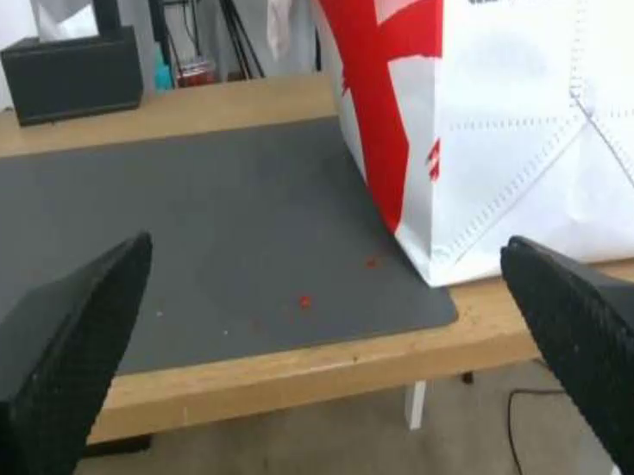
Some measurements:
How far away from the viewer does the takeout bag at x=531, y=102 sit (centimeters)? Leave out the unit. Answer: 29.0
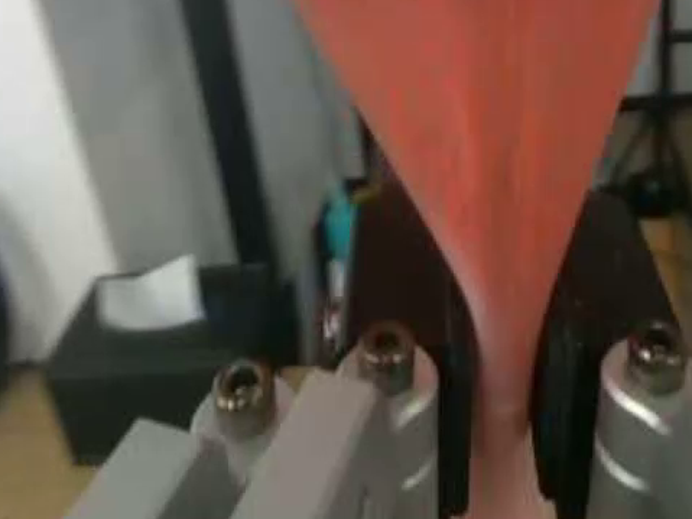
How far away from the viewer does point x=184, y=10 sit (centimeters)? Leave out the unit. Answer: 76.0
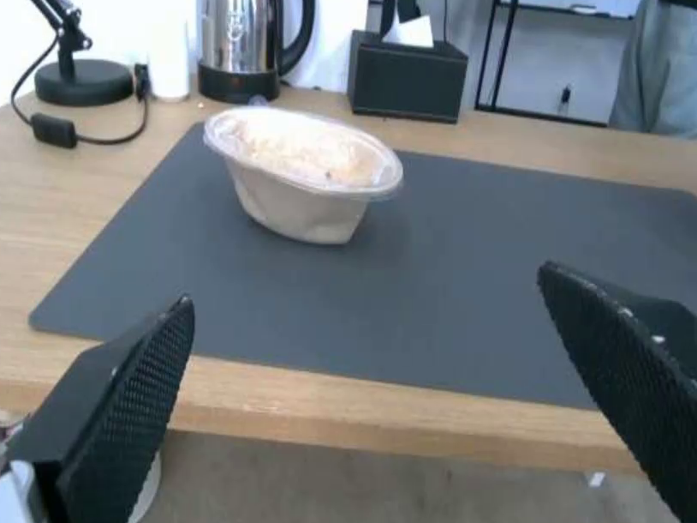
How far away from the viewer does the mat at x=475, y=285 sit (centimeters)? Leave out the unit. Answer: 40.5
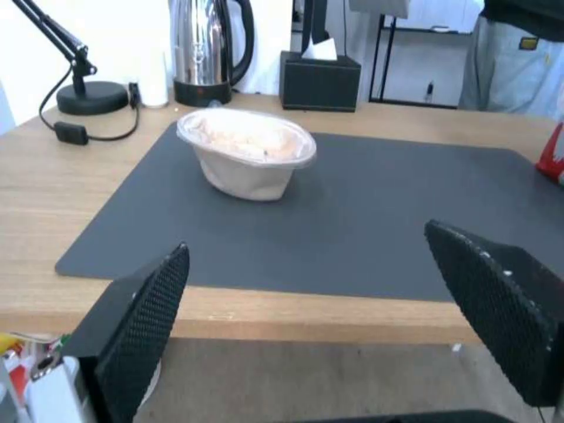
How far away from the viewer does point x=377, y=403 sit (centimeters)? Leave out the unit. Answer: 103.6
